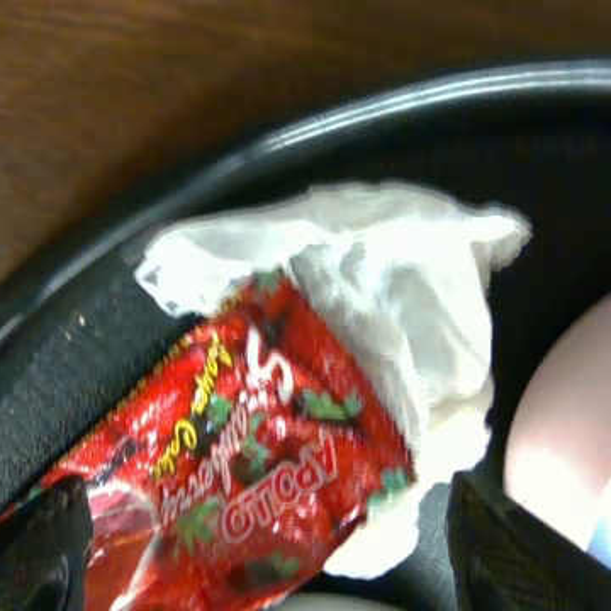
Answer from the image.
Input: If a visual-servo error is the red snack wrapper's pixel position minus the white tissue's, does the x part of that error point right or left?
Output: left
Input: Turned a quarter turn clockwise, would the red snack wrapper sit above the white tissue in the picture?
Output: yes
